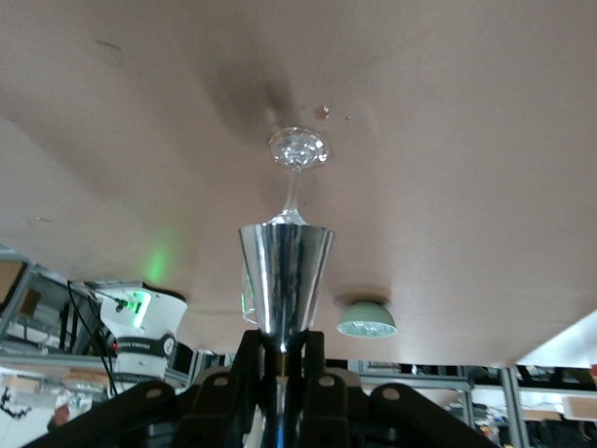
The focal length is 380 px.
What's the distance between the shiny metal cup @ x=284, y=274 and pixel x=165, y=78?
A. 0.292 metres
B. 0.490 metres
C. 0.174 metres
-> A.
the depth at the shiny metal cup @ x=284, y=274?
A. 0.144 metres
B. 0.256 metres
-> A.
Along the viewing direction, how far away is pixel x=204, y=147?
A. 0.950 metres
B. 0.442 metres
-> B.
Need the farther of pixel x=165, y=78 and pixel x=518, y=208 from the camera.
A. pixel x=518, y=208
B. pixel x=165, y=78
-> A.
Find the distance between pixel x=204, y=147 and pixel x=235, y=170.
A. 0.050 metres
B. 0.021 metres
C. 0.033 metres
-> A.
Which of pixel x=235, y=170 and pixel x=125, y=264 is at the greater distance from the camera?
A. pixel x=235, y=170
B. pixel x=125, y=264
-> B.
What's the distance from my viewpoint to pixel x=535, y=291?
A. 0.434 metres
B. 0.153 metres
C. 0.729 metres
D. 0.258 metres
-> C.
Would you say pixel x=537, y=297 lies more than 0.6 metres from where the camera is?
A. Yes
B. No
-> A.
